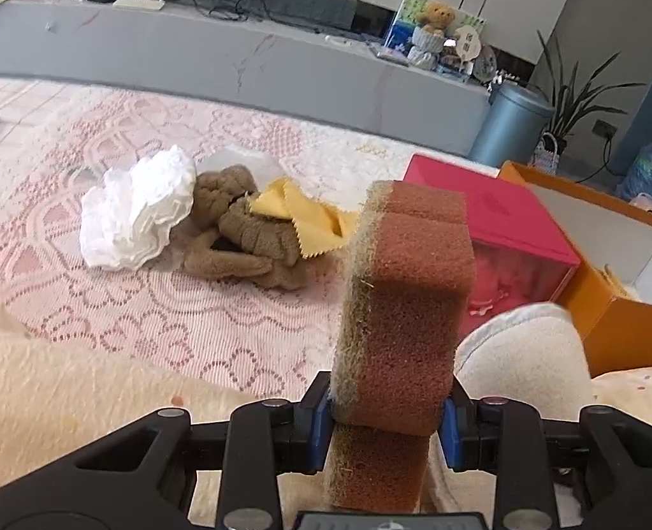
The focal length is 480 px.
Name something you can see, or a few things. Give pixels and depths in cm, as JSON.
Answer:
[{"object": "TV console", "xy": [197, 35], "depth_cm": 157.8}, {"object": "yellow cloth", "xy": [299, 213], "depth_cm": 35.3}, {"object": "open orange box", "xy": [643, 277], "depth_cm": 54.6}, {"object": "brown cloth", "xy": [241, 239], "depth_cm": 35.6}, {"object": "brown sponge", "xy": [410, 303], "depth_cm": 10.2}, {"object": "white cloth", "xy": [139, 213], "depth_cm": 32.8}]

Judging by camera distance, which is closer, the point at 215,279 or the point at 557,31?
the point at 215,279

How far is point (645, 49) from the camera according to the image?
1.919 meters

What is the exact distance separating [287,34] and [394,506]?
181.0cm

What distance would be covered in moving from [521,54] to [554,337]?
85.80 inches

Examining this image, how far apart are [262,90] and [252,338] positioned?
1604 mm

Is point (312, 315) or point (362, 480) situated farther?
point (312, 315)

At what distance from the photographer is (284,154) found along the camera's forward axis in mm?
570

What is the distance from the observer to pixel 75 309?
0.973ft

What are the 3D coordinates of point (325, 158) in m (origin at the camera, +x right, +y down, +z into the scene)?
(-0.002, -0.133, 0.590)

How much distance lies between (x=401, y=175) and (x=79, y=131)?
40.7 centimetres

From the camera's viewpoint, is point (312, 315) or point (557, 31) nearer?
point (312, 315)

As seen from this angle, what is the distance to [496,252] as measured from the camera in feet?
0.987

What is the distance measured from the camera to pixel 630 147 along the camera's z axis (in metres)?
2.285

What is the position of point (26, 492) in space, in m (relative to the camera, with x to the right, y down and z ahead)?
(-0.053, 0.038, 0.063)

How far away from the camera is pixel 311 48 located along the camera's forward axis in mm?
1658

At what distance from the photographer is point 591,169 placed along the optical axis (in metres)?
2.374

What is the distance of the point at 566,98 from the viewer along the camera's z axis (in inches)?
77.91
